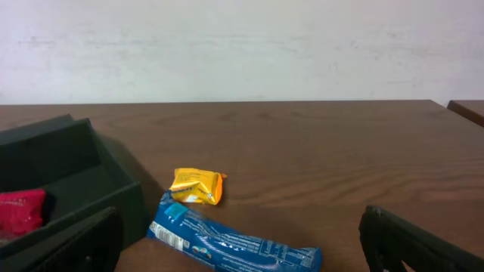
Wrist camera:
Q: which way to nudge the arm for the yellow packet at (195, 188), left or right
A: Left
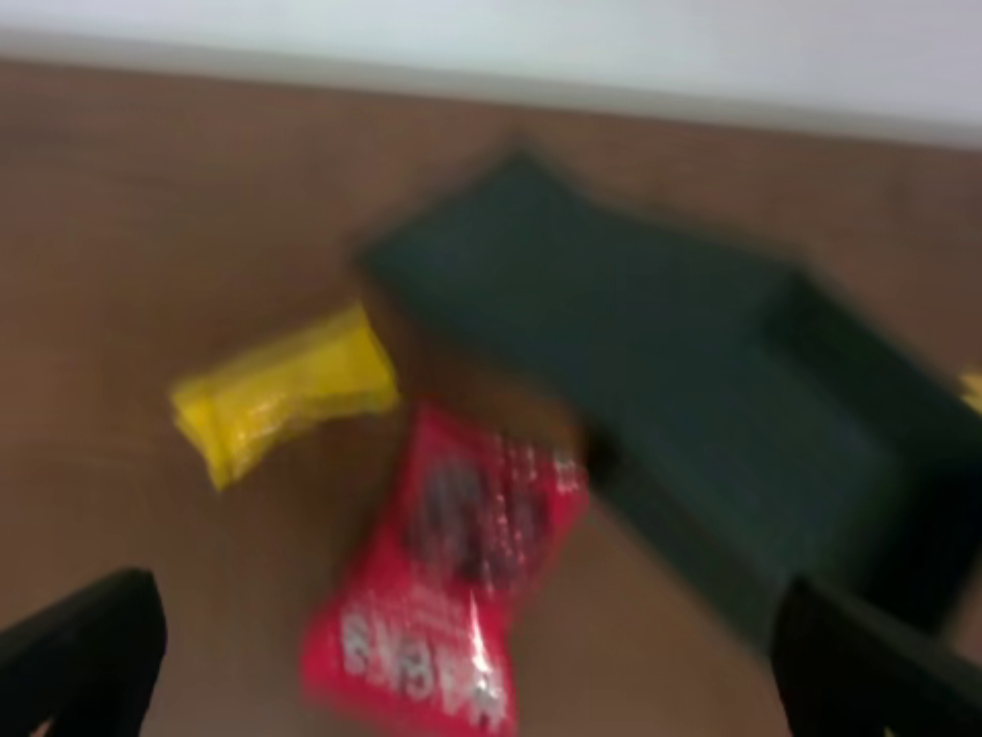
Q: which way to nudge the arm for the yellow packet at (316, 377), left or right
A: Left
